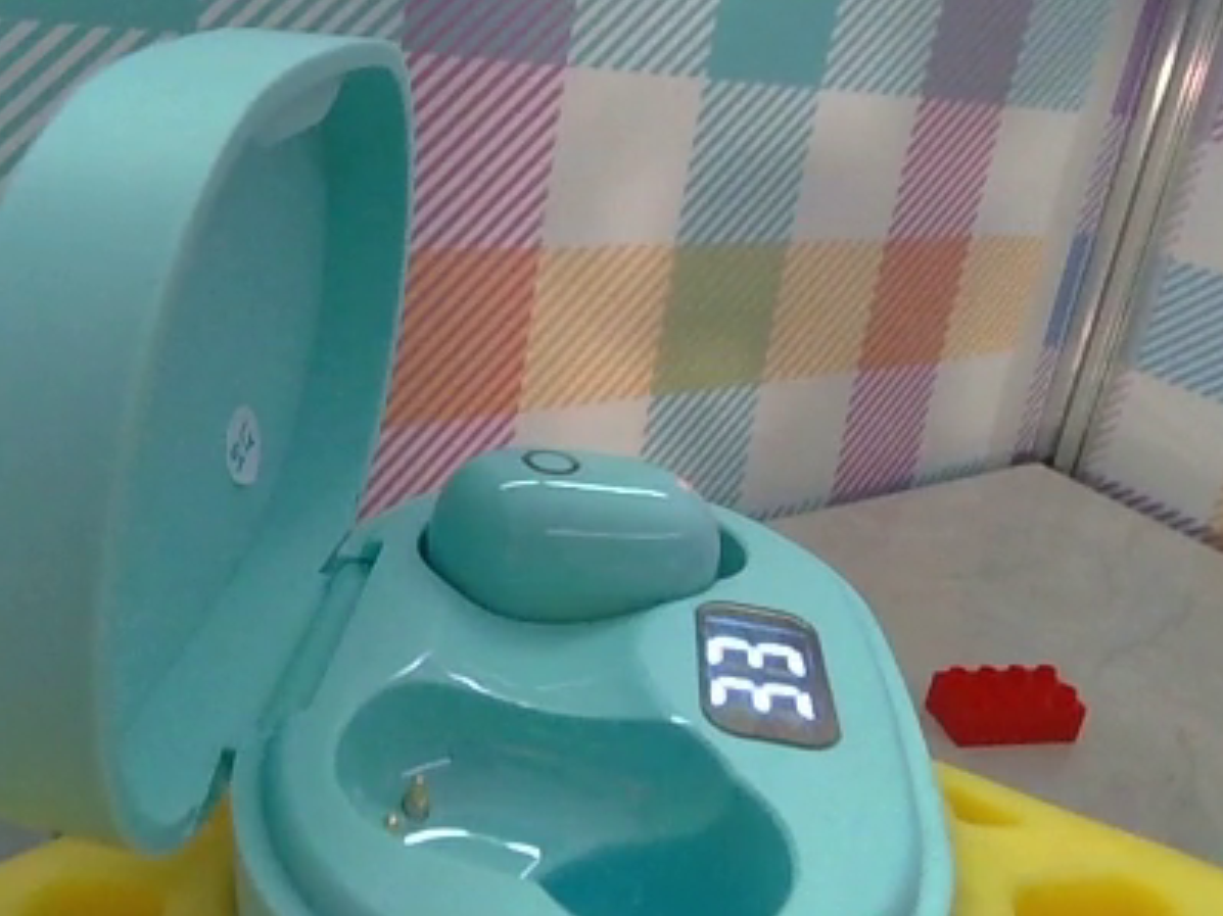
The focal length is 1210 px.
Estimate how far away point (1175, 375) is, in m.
0.890
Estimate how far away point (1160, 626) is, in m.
0.679
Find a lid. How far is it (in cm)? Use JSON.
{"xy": [72, 445], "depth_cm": 4.9}
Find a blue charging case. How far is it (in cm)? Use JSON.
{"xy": [571, 847], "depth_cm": 6.6}
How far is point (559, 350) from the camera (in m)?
0.624
